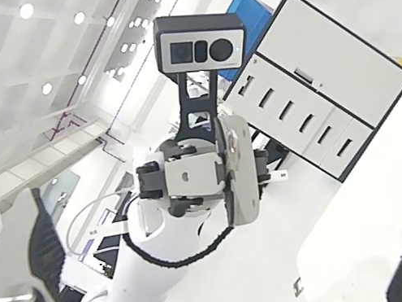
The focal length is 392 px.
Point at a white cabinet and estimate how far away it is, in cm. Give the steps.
Location: (315, 97)
Edge pixels: (282, 143), (351, 32)
Span in pixels = sqrt((351 - 282)**2 + (143 - 32)**2) = 131 px
Actual span ~ 84.0 cm
Depth = focal length * actual span / span in pixels = 392 * 84.0 / 131 = 251.4 cm
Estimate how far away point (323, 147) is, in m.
2.666
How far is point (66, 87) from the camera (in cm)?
637.0
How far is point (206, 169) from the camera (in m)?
0.212
